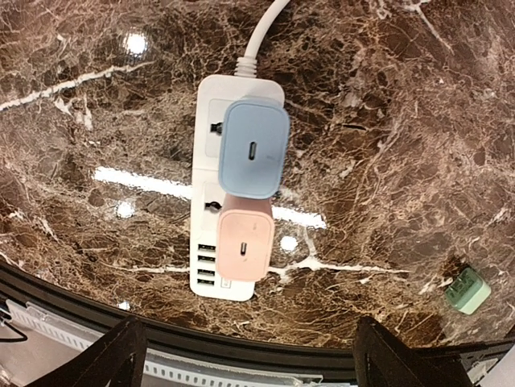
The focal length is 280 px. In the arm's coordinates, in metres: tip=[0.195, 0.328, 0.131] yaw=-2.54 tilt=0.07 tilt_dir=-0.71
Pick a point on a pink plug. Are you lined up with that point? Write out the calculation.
Pink plug: at (245, 222)
Going straight down, the gripper lands at: (252, 263)
Gap right in the picture ~ -0.003 m
Gap up in the picture ~ 0.024 m
Picture right, in the arm's axes = (cos(yaw), sin(yaw)) = (cos(-2.54), sin(-2.54)) = (-0.824, -0.566)
Picture up, in the arm's axes = (-sin(yaw), cos(yaw)) = (0.566, -0.824)
Move = gap right * picture right + gap up * picture up = -0.003 * (-0.824, -0.566) + 0.024 * (0.566, -0.824) = (0.016, -0.018) m
Target = tip + move = (0.195, 0.328) + (0.016, -0.018) = (0.211, 0.310) m
Length of the move = sqrt(0.016**2 + (-0.018)**2) = 0.024 m
Lined up (within 0.02 m)? 0.024 >= 0.02, so no
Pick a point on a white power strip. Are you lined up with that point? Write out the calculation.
White power strip: at (219, 90)
Going straight down, the gripper lands at: (252, 263)
Gap right in the picture ~ -0.018 m
Gap up in the picture ~ 0.083 m
Picture right, in the arm's axes = (cos(yaw), sin(yaw)) = (cos(-2.54), sin(-2.54)) = (-0.824, -0.566)
Picture up, in the arm's axes = (-sin(yaw), cos(yaw)) = (0.566, -0.824)
Move = gap right * picture right + gap up * picture up = -0.018 * (-0.824, -0.566) + 0.083 * (0.566, -0.824) = (0.062, -0.058) m
Target = tip + move = (0.195, 0.328) + (0.062, -0.058) = (0.257, 0.270) m
Length of the move = sqrt(0.062**2 + (-0.058)**2) = 0.085 m
Lined up (within 0.02 m)? 0.085 >= 0.02, so no
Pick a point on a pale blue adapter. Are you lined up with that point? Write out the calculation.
Pale blue adapter: at (256, 124)
Going straight down, the gripper lands at: (252, 263)
Gap right in the picture ~ 0.002 m
Gap up in the picture ~ 0.069 m
Picture right, in the arm's axes = (cos(yaw), sin(yaw)) = (cos(-2.54), sin(-2.54)) = (-0.824, -0.566)
Picture up, in the arm's axes = (-sin(yaw), cos(yaw)) = (0.566, -0.824)
Move = gap right * picture right + gap up * picture up = 0.002 * (-0.824, -0.566) + 0.069 * (0.566, -0.824) = (0.037, -0.058) m
Target = tip + move = (0.195, 0.328) + (0.037, -0.058) = (0.232, 0.270) m
Length of the move = sqrt(0.037**2 + (-0.058)**2) = 0.069 m
Lined up (within 0.02 m)? 0.069 >= 0.02, so no
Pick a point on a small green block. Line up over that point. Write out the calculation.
Small green block: at (469, 290)
Going straight down, the gripper lands at: (252, 263)
Gap right in the picture ~ 0.219 m
Gap up in the picture ~ -0.085 m
Picture right, in the arm's axes = (cos(yaw), sin(yaw)) = (cos(-2.54), sin(-2.54)) = (-0.824, -0.566)
Picture up, in the arm's axes = (-sin(yaw), cos(yaw)) = (0.566, -0.824)
Move = gap right * picture right + gap up * picture up = 0.219 * (-0.824, -0.566) + (-0.085) * (0.566, -0.824) = (-0.229, -0.054) m
Target = tip + move = (0.195, 0.328) + (-0.229, -0.054) = (-0.034, 0.274) m
Length of the move = sqrt((-0.229)**2 + (-0.054)**2) = 0.235 m
Already lined up (within 0.02 m)? 0.235 >= 0.02, so no
